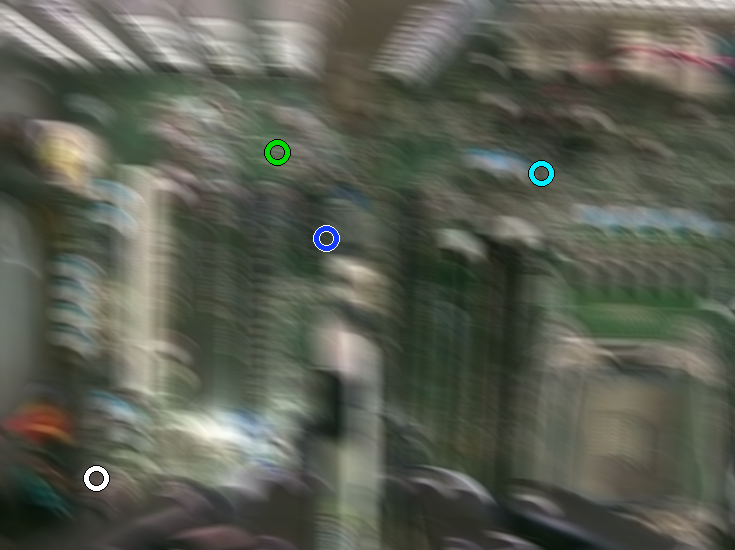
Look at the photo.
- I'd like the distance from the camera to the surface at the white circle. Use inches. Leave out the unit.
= 8.9
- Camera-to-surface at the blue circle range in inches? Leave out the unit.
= 9.3
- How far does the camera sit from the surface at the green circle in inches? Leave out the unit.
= 9.1
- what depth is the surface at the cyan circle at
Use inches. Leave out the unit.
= 9.6
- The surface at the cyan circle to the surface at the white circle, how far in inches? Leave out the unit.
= 8.5
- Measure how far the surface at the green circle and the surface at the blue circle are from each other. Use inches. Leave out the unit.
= 1.5
